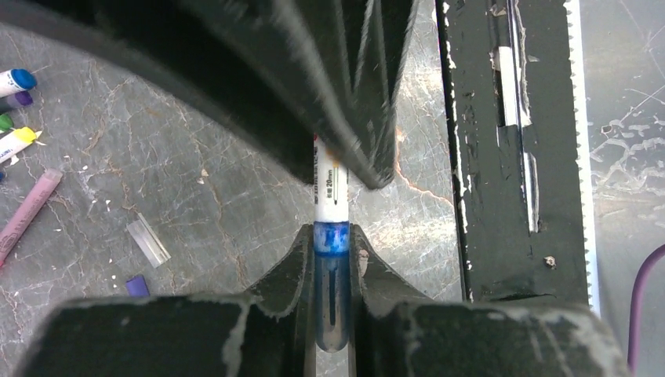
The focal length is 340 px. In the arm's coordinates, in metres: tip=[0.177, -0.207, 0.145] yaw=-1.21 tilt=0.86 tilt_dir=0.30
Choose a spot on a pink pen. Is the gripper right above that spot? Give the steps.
Pink pen: pixel (49, 180)
Where the gripper would land: (324, 207)
Error right in the image: about -0.208 m
Error up in the image: about 0.025 m
Image right, in the arm's axes = (cos(yaw), sin(yaw)) = (cos(-1.21), sin(-1.21)) = (0.353, -0.936)
Image up, in the arm's axes = (-sin(yaw), cos(yaw)) = (0.936, 0.353)
Move = error right * image right + error up * image up = -0.208 * (0.353, -0.936) + 0.025 * (0.936, 0.353) = (-0.050, 0.204) m
New position = tip + move = (0.177, -0.207) + (-0.050, 0.204) = (0.127, -0.003) m
Length of the move = sqrt((-0.050)^2 + 0.204^2) = 0.210 m
Lined up (within 0.02 m)? 0.210 >= 0.02, so no
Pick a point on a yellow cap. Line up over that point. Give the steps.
Yellow cap: pixel (26, 135)
Where the gripper would land: (324, 207)
Error right in the image: about -0.226 m
Error up in the image: about 0.059 m
Image right, in the arm's axes = (cos(yaw), sin(yaw)) = (cos(-1.21), sin(-1.21)) = (0.353, -0.936)
Image up, in the arm's axes = (-sin(yaw), cos(yaw)) = (0.936, 0.353)
Move = error right * image right + error up * image up = -0.226 * (0.353, -0.936) + 0.059 * (0.936, 0.353) = (-0.025, 0.232) m
New position = tip + move = (0.177, -0.207) + (-0.025, 0.232) = (0.152, 0.025) m
Length of the move = sqrt((-0.025)^2 + 0.232^2) = 0.233 m
Lined up before moving (within 0.02 m)? 0.233 >= 0.02, so no
